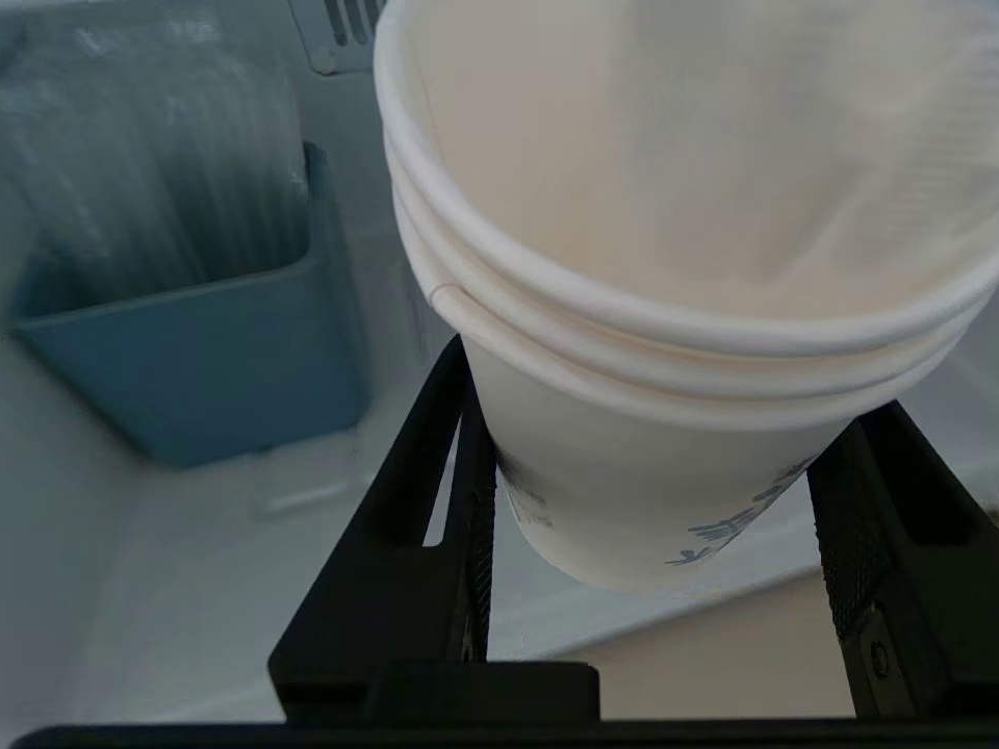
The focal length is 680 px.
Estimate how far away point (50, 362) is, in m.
0.212
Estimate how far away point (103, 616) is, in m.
0.213
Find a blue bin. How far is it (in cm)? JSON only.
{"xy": [215, 365], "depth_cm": 22.6}
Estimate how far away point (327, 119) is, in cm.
28.8
